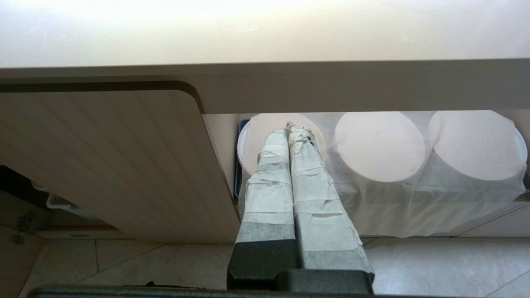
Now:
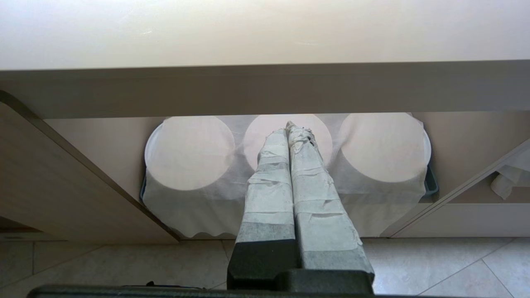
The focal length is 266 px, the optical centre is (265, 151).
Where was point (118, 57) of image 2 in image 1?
[333, 49]
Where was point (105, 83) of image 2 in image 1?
[311, 76]
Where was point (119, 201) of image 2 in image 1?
[219, 199]
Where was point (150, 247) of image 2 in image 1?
[213, 246]
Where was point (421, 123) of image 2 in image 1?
[511, 121]
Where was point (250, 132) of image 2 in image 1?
[339, 130]
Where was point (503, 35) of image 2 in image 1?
out of view
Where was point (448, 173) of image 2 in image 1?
out of view
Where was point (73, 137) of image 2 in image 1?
[213, 132]
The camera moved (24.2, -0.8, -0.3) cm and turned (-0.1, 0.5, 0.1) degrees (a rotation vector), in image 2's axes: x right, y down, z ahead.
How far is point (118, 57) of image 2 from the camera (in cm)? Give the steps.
Match in image 1: (333, 49)
Lens distortion: small
Corrected for the turn = (333, 49) rotated by (0.1, -0.5, -0.1) degrees = (330, 49)
Disparity in x = 330 − 118 = 212 px
Pixels from centre = 330 − 265 = 65 px
Depth = (focal length × move right − pixels from centre × move ahead) / disparity = (266 × 24.2 − 65 × (-0.3)) / 212 = (6437.2 − (-19.5)) / 212 = 6456.7 / 212 = 30.5 cm
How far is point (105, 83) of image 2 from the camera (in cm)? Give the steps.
Match in image 1: (311, 76)
Lens distortion: small
Corrected for the turn = (311, 76) rotated by (0.1, -0.5, -0.1) degrees = (309, 76)
Disparity in x = 309 − 105 = 204 px
Pixels from centre = 309 − 265 = 44 px
Depth = (focal length × move right − pixels from centre × move ahead) / disparity = (266 × 24.2 − 44 × (-0.3)) / 204 = (6437.2 − (-13.2)) / 204 = 6450.4 / 204 = 31.6 cm
